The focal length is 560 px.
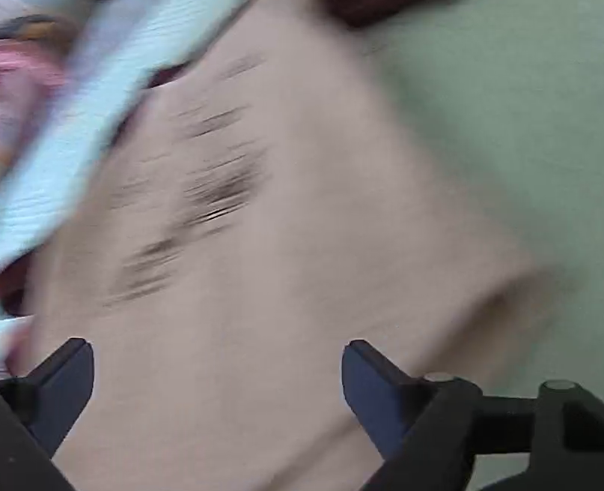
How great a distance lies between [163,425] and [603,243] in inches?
9.38

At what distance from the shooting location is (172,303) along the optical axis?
1.146ft

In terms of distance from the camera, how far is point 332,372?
0.741ft

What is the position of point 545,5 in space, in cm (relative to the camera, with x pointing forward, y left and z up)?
(24.3, -12.6, 11.7)

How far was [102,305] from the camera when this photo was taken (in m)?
0.42

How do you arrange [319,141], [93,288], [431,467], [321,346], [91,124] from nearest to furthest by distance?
[431,467], [321,346], [319,141], [93,288], [91,124]

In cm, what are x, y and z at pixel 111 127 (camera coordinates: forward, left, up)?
(71.0, 25.6, 16.0)

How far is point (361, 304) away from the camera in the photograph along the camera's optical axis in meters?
0.23

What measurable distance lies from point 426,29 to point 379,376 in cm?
25.6

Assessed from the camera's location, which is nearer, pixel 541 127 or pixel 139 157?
pixel 541 127

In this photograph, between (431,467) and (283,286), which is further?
(283,286)

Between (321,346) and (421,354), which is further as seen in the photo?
(321,346)

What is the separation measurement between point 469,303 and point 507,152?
0.07 meters

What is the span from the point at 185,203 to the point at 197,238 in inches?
2.03

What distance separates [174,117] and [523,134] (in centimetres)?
37.5

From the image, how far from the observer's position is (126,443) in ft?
1.01

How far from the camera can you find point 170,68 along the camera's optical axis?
0.65 metres

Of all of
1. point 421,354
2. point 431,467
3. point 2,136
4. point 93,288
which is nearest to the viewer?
point 431,467

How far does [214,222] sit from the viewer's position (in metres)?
0.36

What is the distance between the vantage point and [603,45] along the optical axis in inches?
8.19

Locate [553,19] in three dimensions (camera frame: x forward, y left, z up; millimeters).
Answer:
(237, -126, 107)

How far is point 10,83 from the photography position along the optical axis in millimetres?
1393

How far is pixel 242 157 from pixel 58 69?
135.5 cm
